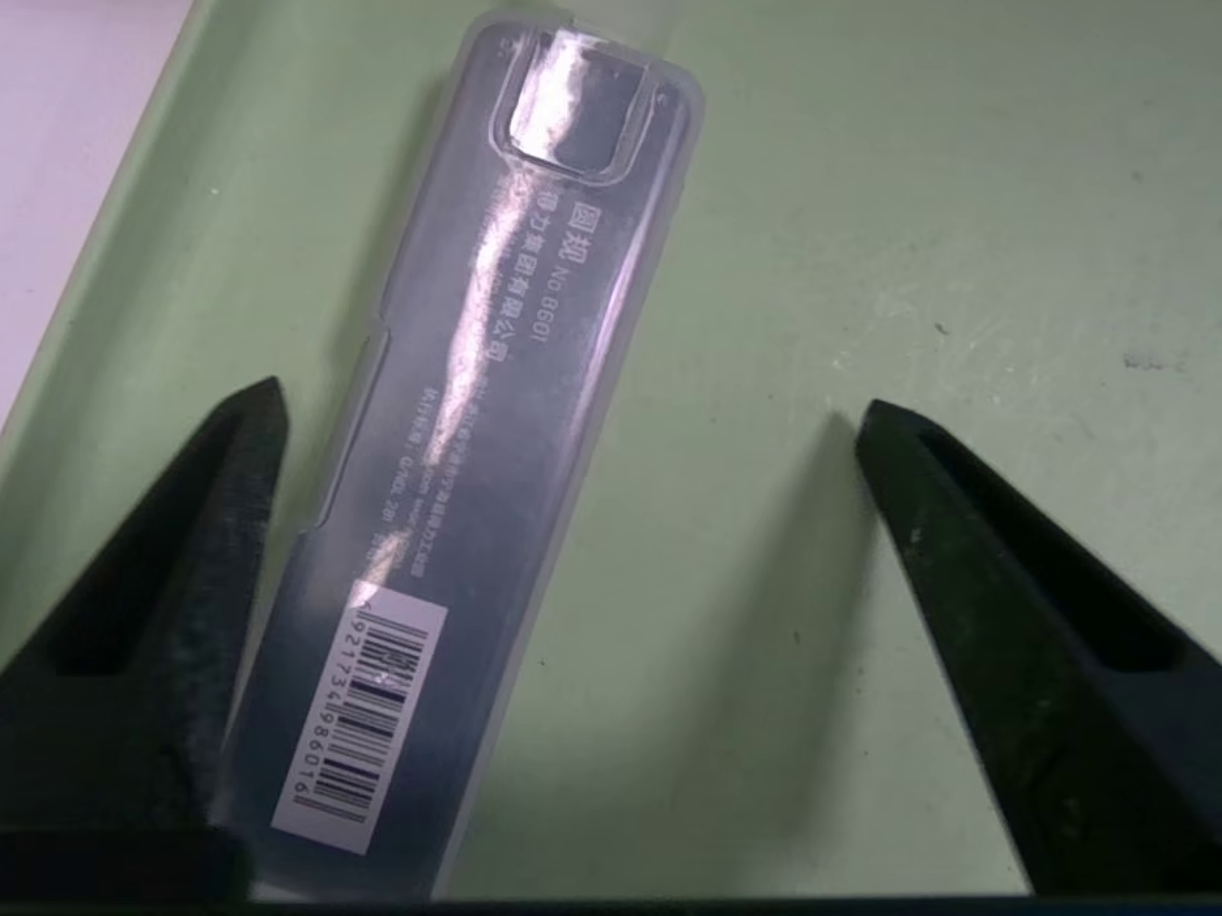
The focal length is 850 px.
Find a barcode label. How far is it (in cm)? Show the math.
Position in the image: (356, 724)
Edges: (317, 841), (401, 593)
Size in pixels = sqrt((401 - 317)**2 + (841 - 593)**2) = 262 px
True size ~ 3.4 cm
Depth = focal length * true size / size in pixels = 850 * 3.4 / 262 = 11.0 cm
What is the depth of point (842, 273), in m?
0.133
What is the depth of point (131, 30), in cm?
13.6
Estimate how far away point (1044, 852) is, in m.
0.082
